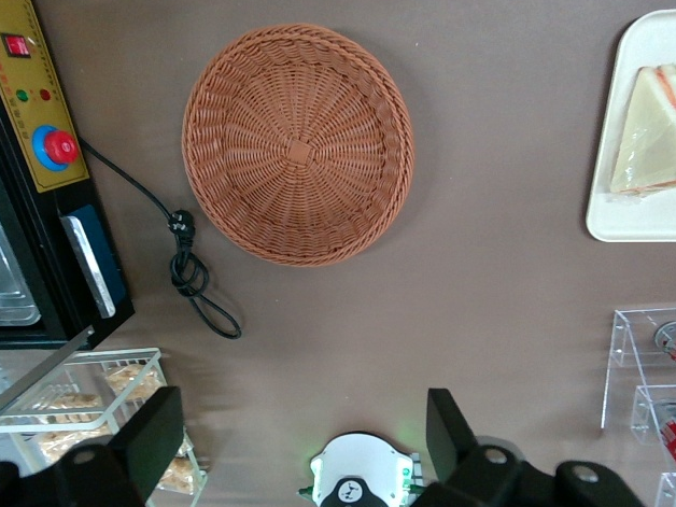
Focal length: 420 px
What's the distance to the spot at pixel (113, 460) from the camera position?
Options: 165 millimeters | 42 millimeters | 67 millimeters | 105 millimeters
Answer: 105 millimeters
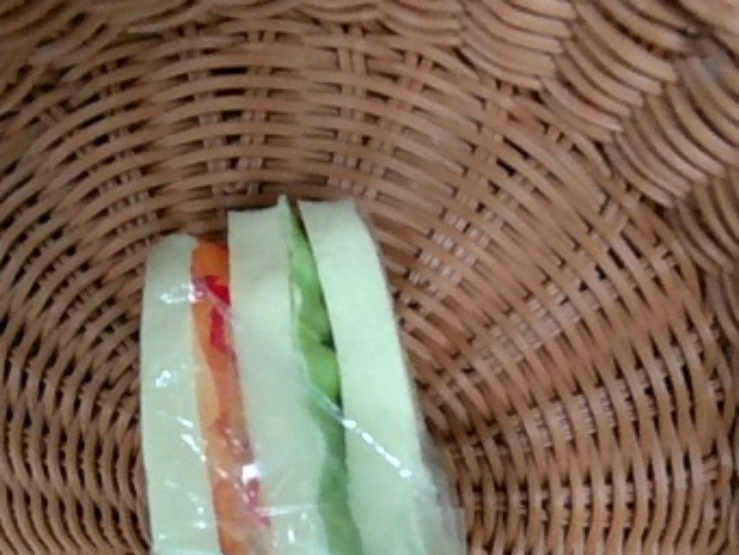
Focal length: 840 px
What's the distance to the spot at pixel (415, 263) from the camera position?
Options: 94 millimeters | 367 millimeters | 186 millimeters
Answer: 186 millimeters
